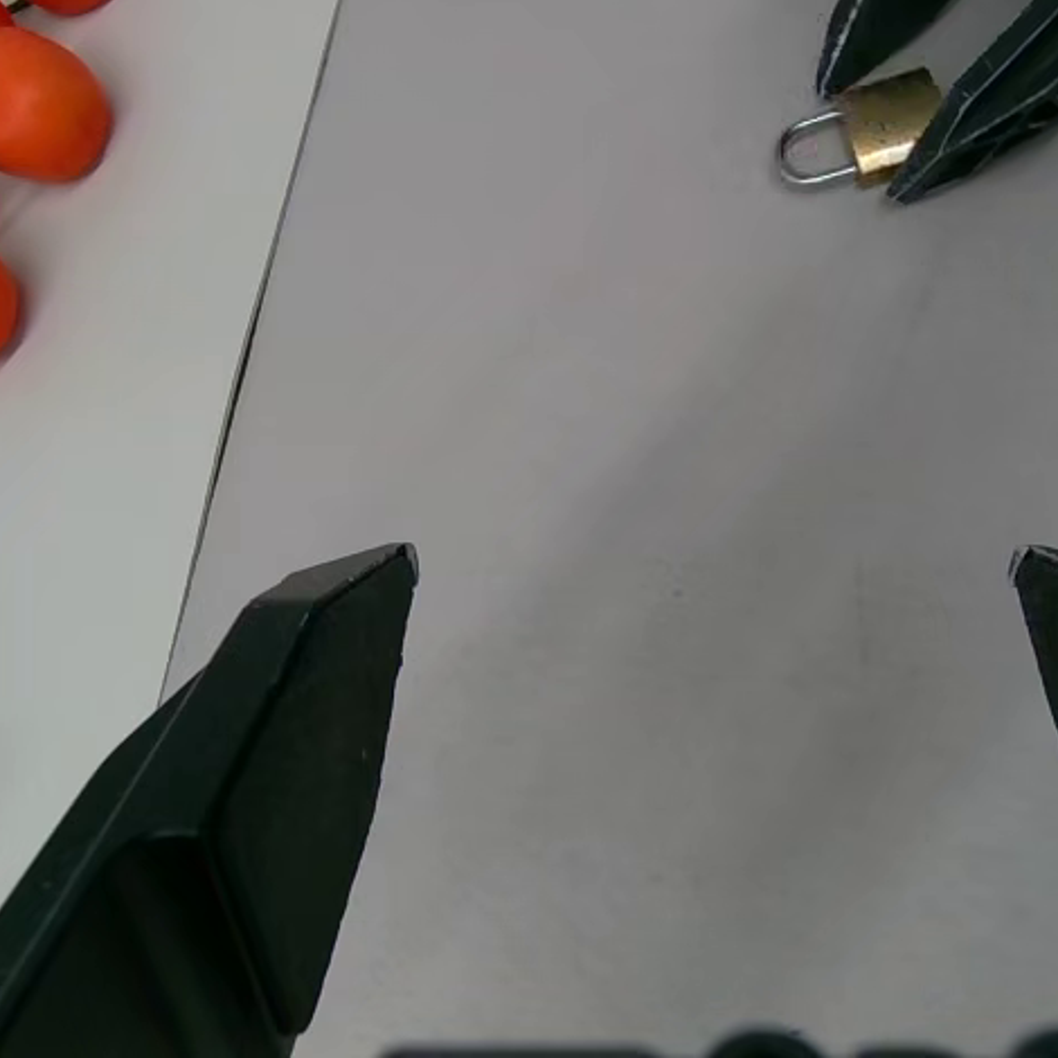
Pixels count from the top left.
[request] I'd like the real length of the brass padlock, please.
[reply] 0.036 m
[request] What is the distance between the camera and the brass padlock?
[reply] 0.199 m
